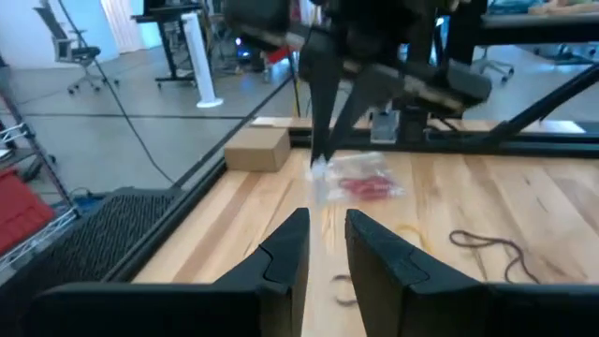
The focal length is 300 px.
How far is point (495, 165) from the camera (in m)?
0.55
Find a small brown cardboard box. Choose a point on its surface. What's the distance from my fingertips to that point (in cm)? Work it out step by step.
Where the fingertips would meet: at (330, 224), depth ≈ 11.0 cm
Small brown cardboard box: at (256, 149), depth ≈ 58.2 cm
Ahead = object depth - fingertip depth = 58.2 - 11.0 = 47.2 cm
Right of the fingertips ≈ -9.6 cm
Down from the fingertips ≈ -6.1 cm
Straight-line distance = √(ahead² + right² + down²) = √(47.2² + (-9.6)² + (-6.1)²) = 48.6 cm
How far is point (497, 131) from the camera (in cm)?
57.2
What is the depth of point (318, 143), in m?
0.21
